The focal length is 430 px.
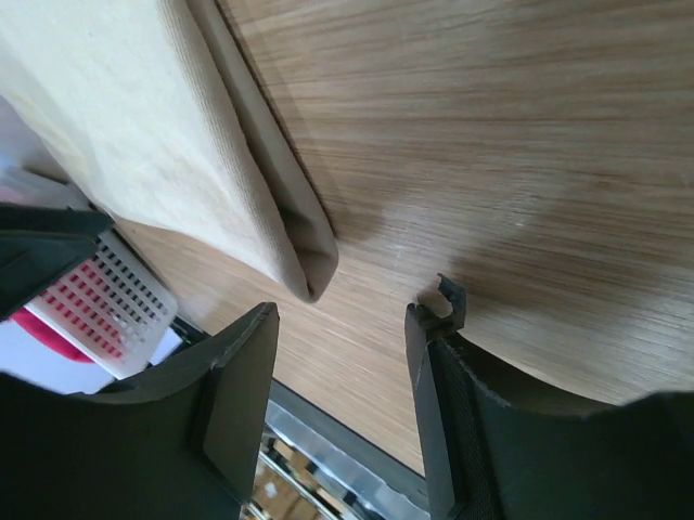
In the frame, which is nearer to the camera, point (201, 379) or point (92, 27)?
point (201, 379)

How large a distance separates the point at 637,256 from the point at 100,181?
0.861ft

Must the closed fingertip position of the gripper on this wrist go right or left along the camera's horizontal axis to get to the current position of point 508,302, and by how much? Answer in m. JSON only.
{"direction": "right", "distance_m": 0.046}

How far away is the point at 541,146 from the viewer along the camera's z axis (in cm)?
7.7

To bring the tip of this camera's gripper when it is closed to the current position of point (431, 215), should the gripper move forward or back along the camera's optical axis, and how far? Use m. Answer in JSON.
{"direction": "back", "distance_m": 0.040}

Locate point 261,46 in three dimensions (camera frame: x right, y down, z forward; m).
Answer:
(-0.021, -0.053, 0.104)

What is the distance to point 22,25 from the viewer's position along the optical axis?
0.166 metres

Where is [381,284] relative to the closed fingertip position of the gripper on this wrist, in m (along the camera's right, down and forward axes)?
(0.015, -0.009, 0.005)

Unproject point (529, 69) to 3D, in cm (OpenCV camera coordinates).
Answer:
(2.9, -3.1, 6.8)

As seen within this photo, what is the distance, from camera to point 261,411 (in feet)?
0.404

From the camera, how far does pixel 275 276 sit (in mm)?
144

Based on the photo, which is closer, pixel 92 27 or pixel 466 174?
pixel 466 174

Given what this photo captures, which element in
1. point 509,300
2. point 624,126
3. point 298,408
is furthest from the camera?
point 298,408

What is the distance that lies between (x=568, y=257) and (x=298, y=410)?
1.546ft

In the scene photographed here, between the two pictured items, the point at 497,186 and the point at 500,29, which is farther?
the point at 497,186

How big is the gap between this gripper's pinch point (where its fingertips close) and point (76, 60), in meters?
0.136

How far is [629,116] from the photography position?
2.52 inches

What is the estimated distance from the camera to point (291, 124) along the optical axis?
0.119 meters

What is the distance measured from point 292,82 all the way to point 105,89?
0.096 metres

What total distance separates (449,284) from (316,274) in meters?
0.045

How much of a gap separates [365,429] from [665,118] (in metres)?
0.346

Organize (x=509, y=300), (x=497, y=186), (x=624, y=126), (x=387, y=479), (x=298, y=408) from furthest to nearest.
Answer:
(x=298, y=408) → (x=387, y=479) → (x=509, y=300) → (x=497, y=186) → (x=624, y=126)

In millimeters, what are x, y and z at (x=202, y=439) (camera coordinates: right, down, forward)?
(-26, 32, 74)

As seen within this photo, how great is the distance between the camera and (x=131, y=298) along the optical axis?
1.527 ft

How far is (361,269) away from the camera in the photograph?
0.509 feet

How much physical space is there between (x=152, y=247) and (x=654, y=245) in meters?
0.393

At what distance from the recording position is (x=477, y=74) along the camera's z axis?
0.244 feet
